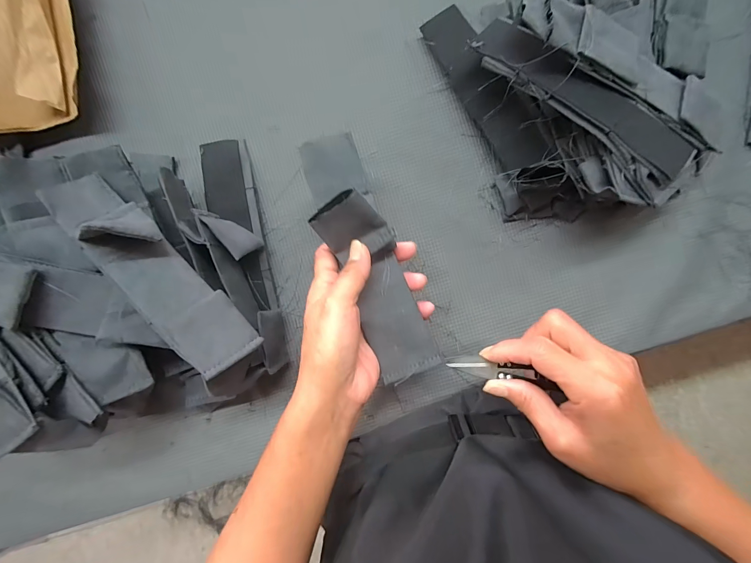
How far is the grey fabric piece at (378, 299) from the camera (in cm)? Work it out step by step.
Endpoints: (336, 195), (418, 373)
Real size ≈ 14.5 cm
Size in the image = √((418 − 336)² + (373 − 195)²) = 196 px
Focal length ≈ 340 px
Depth = focal length × real size / size in the image = 340 × 14.5 / 196 = 25.2 cm
